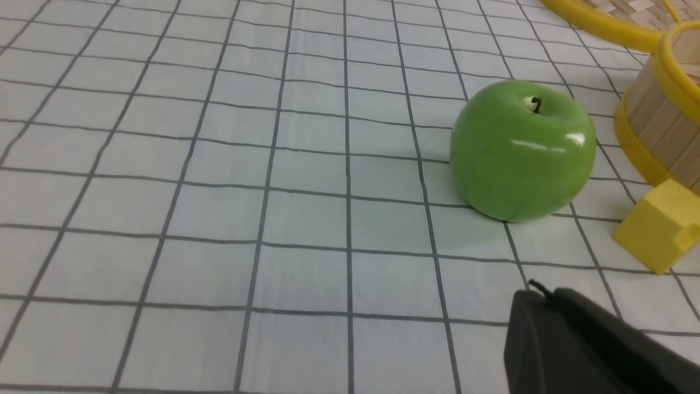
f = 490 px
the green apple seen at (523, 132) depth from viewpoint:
0.26 m
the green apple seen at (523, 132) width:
0.08 m
